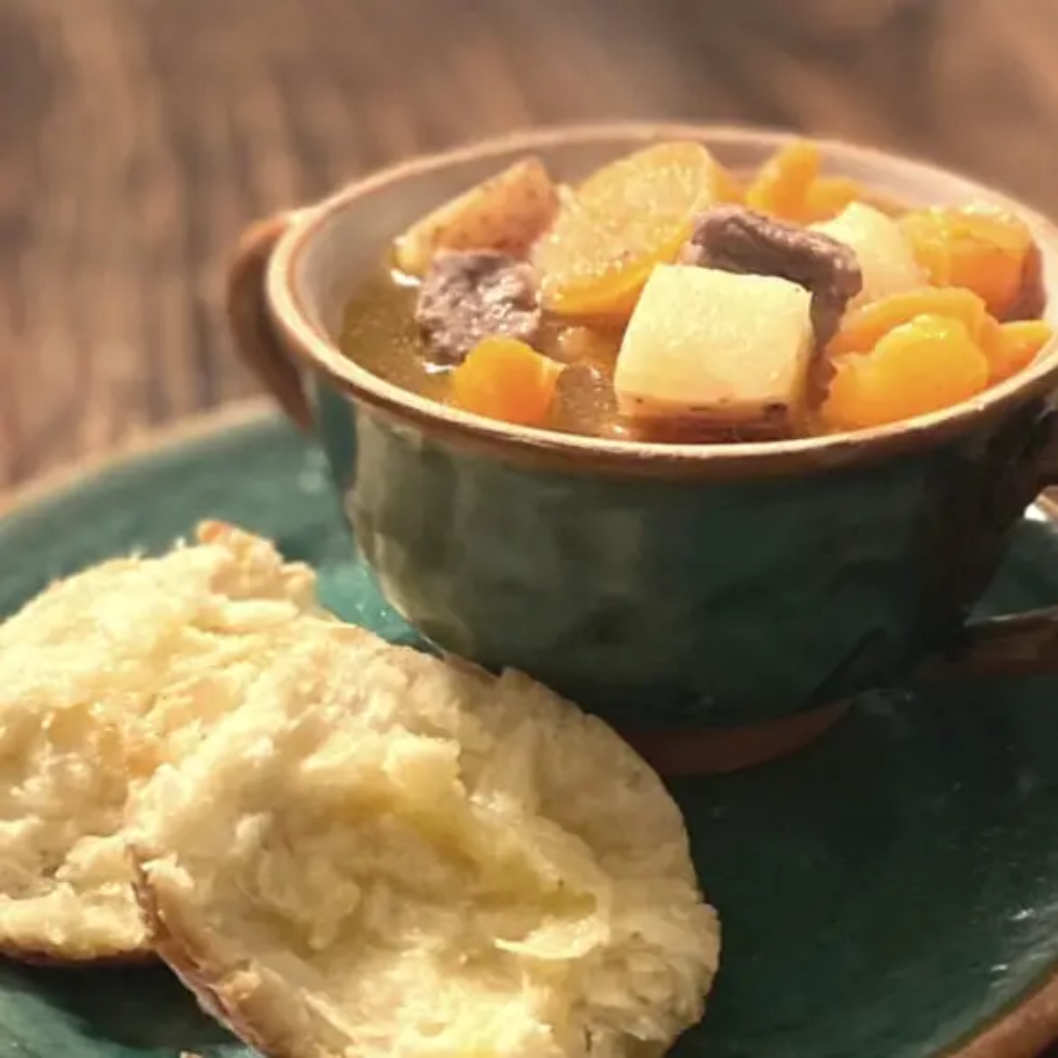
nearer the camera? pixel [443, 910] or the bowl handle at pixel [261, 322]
Pixel [443, 910] is nearer.

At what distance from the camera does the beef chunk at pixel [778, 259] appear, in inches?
It's roughly 15.1 in from the lens.

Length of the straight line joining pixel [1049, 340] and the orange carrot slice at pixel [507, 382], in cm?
Approximately 7.9 cm.

